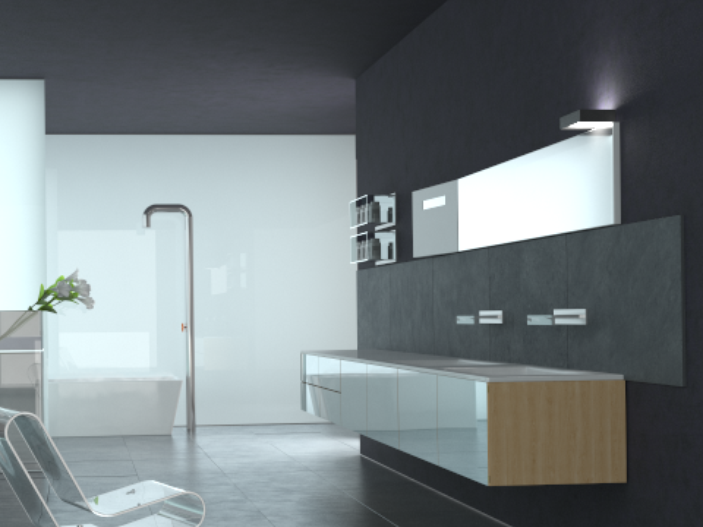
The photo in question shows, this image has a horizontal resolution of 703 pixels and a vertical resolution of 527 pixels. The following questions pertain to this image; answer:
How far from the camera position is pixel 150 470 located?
11766 millimetres

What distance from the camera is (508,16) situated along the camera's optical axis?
28.5ft

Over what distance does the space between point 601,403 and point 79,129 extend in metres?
10.7

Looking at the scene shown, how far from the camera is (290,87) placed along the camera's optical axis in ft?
44.5

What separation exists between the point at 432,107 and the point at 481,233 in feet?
5.59

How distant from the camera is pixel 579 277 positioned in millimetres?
7459

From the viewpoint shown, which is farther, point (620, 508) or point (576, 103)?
point (576, 103)

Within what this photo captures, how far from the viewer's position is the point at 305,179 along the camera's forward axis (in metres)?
17.0

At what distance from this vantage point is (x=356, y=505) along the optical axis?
9592 millimetres

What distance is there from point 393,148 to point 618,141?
192 inches

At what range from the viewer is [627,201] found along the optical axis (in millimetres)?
6882

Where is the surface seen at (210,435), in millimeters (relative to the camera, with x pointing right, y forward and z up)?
(-1675, 15281, -2045)

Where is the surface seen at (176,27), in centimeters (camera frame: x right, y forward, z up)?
(-143, 1062, 193)

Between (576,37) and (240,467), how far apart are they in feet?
19.4

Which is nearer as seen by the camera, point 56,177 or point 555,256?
point 555,256

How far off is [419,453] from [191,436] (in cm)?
750

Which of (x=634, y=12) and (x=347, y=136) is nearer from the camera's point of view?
(x=634, y=12)

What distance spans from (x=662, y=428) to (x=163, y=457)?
734cm

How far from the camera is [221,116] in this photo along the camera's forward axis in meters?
15.4

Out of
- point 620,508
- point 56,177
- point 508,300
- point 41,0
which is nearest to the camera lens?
point 620,508

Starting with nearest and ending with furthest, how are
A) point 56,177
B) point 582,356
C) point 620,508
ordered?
point 620,508
point 582,356
point 56,177

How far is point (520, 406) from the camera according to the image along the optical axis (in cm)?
675

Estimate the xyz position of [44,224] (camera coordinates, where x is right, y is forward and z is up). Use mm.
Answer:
(-3013, 12568, 386)
